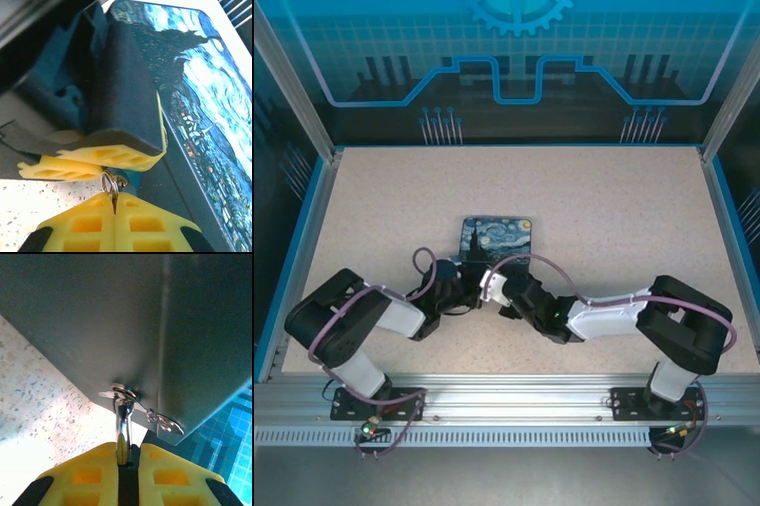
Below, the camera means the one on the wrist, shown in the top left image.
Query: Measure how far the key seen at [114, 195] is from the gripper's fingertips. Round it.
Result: 0.01 meters away.
